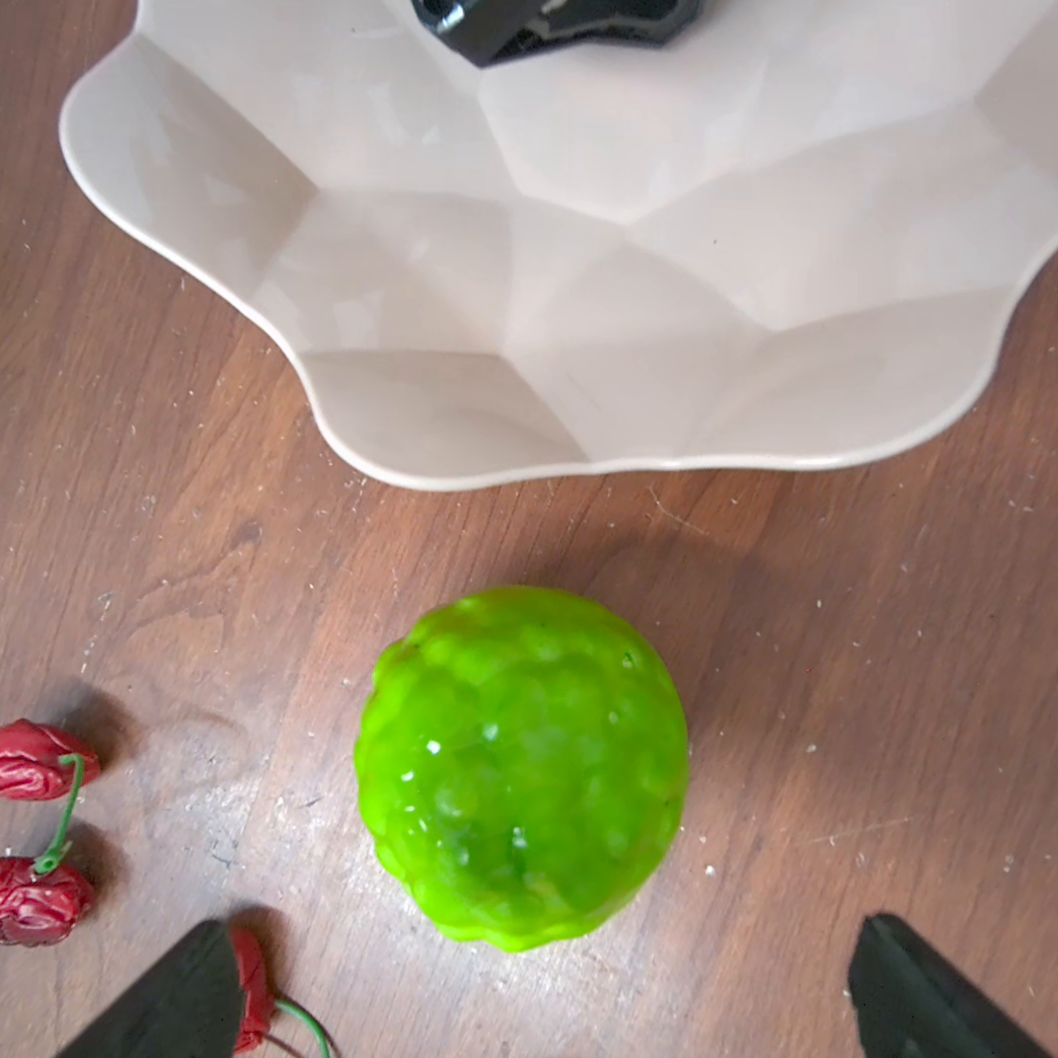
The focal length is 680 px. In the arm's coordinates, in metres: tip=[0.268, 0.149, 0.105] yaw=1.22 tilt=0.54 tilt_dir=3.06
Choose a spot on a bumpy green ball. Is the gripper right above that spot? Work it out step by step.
Bumpy green ball: at (521, 762)
Spot straight below the gripper: (566, 865)
Error right in the image ≈ -0.008 m
Error up in the image ≈ 0.018 m
Image right, in the arm's axes = (cos(yaw), sin(yaw)) = (cos(1.22), sin(1.22)) = (0.344, 0.939)
Image up, in the arm's axes = (-sin(yaw), cos(yaw)) = (-0.939, 0.344)
Move = error right × image right + error up × image up = -0.008 × (0.344, 0.939) + 0.018 × (-0.939, 0.344) = (-0.020, -0.001) m
Target = tip + move = (0.268, 0.149) + (-0.020, -0.001) = (0.248, 0.148) m
Length of the move = √((-0.020)² + (-0.001)²) = 0.02002 m
Lined up (within 0.02 m)? 0.02002 ≥ 0.02, so no
